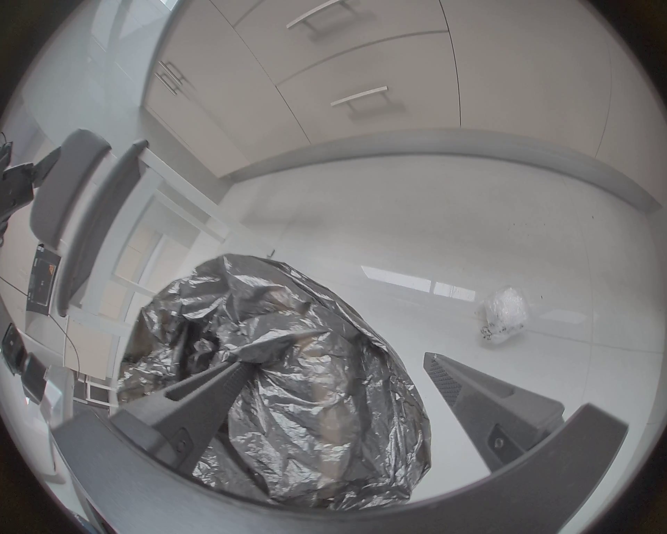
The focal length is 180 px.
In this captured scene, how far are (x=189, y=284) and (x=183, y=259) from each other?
43.49 inches

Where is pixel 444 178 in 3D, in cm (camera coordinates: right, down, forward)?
(28.3, -22.7, 38.7)

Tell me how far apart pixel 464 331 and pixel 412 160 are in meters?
0.476

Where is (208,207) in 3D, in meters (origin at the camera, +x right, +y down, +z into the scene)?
(-0.291, -0.139, 0.354)

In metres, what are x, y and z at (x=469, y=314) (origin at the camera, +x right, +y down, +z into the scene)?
(0.229, 0.079, 0.255)

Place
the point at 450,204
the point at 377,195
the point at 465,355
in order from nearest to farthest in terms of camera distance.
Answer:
the point at 465,355 < the point at 450,204 < the point at 377,195

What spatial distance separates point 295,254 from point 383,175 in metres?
0.341

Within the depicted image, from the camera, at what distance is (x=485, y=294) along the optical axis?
0.254 metres

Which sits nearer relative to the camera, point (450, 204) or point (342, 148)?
point (450, 204)

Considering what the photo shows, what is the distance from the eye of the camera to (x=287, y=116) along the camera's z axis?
17.71 inches

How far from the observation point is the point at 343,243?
17.05 inches

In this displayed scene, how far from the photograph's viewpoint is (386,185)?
0.456 metres

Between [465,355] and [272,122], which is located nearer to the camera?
[465,355]

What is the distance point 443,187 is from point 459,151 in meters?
0.160

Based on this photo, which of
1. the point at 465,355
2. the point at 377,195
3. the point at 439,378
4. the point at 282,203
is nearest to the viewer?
the point at 439,378

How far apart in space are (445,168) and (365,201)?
241mm

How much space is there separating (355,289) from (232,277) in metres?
0.284

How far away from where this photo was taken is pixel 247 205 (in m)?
0.780

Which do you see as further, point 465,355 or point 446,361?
point 465,355

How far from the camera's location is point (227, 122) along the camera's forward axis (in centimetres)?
51.5

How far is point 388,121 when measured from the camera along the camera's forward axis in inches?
14.61

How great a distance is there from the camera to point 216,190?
95.4 centimetres

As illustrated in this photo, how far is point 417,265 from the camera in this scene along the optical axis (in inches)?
13.08
